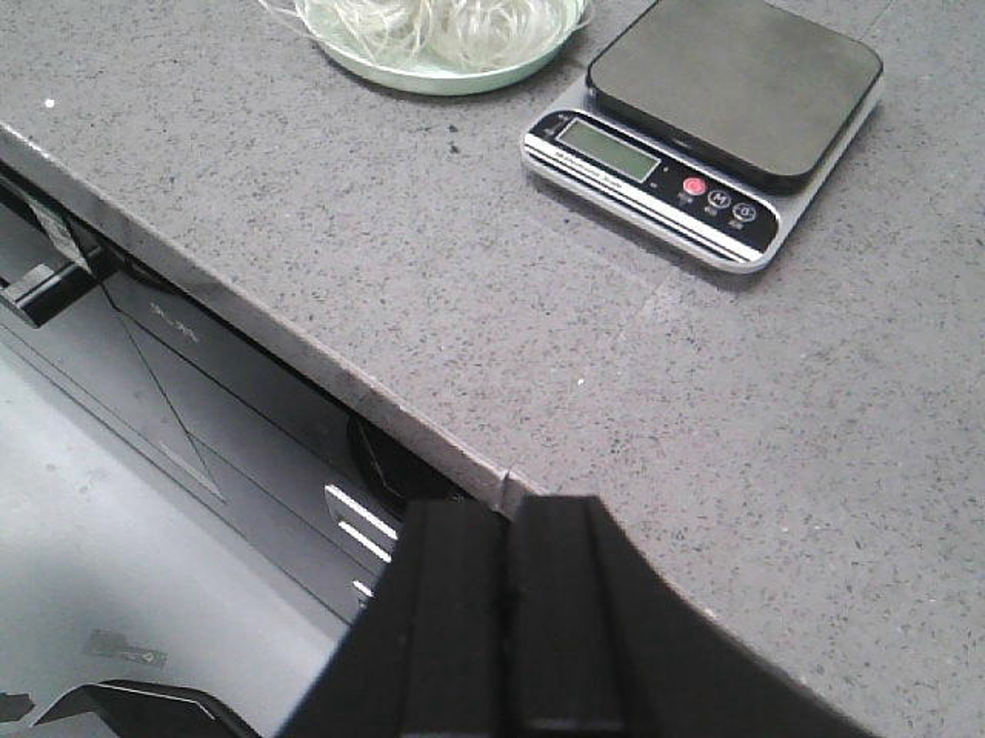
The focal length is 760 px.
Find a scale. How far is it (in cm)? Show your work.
Location: (713, 119)
Edges: (599, 56), (826, 176)
Size in pixels = √((826 - 599)² + (176 - 56)²) = 257 px
Actual size ≈ 14.1 cm
Distance from the camera = focal length · actual size / size in pixels = 760 · 14.1 / 257 = 41.7 cm
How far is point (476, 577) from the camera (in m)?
0.09
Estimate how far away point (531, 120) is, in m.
0.45
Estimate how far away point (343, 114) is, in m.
0.45
